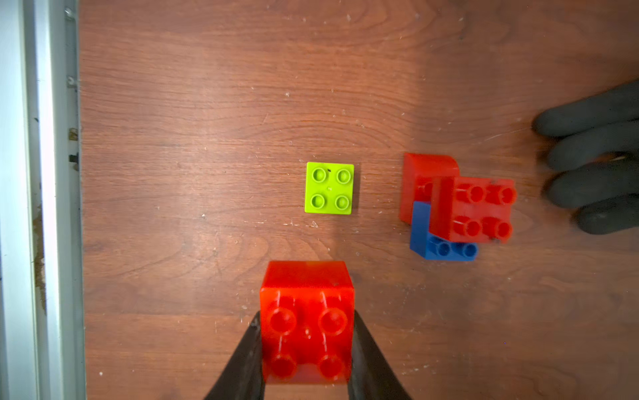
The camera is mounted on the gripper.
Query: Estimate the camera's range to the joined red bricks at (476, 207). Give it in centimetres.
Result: 11.6 centimetres
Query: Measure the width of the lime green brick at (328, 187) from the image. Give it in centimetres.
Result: 3.2 centimetres
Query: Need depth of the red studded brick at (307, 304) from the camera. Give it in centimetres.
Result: 7.5 centimetres
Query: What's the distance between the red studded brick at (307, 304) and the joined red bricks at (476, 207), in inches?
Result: 4.0 inches
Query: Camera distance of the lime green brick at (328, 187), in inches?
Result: 5.9 inches
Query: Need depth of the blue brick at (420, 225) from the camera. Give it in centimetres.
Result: 14.2 centimetres
